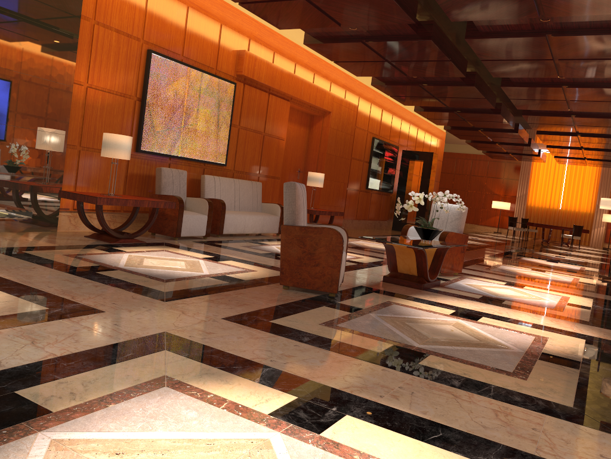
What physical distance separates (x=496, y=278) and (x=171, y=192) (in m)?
4.79

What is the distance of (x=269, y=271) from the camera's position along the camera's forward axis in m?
5.59

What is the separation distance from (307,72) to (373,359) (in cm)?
905

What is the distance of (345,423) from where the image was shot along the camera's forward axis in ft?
6.95

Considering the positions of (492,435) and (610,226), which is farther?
(610,226)

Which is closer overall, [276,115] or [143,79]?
[143,79]

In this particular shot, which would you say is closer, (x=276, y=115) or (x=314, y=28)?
(x=314, y=28)

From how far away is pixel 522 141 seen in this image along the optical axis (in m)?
16.7

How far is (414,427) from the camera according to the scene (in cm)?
217

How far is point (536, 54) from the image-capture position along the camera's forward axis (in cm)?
768

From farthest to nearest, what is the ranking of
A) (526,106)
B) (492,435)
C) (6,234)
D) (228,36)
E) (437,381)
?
(526,106)
(228,36)
(6,234)
(437,381)
(492,435)

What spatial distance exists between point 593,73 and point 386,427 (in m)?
8.01

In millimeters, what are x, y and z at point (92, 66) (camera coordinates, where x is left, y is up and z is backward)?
(2715, 1808, -6728)

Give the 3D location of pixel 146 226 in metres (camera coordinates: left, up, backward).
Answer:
(2.00, -0.22, -6.64)

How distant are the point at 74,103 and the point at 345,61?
15.8 ft

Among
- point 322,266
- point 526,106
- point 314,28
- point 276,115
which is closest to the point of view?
point 322,266

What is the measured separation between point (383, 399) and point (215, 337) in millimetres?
1080

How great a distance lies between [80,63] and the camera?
6575 millimetres

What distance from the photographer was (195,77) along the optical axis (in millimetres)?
8283

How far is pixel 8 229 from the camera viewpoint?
19.7 feet

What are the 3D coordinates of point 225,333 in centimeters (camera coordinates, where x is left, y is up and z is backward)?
(48, -74, -314)

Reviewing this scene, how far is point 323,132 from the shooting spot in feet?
40.0

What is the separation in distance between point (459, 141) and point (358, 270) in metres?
21.0
